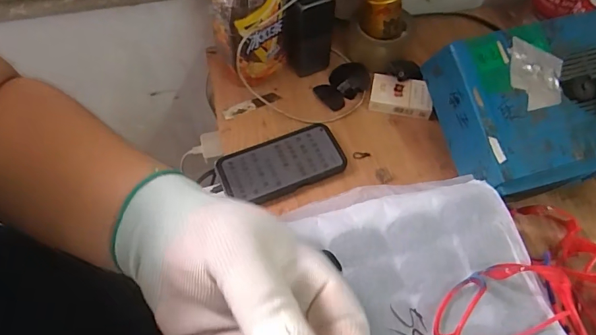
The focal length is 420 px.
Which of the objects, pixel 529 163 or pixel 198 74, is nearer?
pixel 529 163

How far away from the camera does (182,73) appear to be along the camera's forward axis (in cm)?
75.7

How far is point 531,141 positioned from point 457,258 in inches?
7.59

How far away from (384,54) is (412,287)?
375 mm

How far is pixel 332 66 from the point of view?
2.182 feet

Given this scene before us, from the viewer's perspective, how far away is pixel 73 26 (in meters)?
0.594

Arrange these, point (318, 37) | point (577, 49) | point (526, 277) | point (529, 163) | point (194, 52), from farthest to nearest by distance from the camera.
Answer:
point (194, 52) > point (318, 37) > point (577, 49) > point (529, 163) > point (526, 277)

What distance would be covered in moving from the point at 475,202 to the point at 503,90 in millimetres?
163

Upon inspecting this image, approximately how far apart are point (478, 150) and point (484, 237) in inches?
5.35

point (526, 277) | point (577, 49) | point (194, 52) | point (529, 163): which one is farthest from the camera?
point (194, 52)

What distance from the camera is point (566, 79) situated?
20.10 inches

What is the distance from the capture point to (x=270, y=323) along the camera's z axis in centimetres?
16.0

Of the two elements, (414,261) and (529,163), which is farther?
(529,163)

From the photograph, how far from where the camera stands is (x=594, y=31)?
0.529 metres

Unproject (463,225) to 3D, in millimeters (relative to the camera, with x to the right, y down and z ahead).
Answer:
(156, 55, 397)

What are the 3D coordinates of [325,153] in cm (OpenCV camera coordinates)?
(3.8, -2.0, 57.8)

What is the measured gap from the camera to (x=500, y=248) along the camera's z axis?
383 millimetres

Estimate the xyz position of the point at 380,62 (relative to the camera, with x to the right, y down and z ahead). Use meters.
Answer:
(0.125, -0.158, 0.635)

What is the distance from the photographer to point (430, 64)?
55.0cm

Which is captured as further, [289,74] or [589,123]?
[289,74]

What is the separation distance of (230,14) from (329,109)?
0.640 ft

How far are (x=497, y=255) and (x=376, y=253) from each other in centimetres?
10.8

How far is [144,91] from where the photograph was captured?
2.479 ft
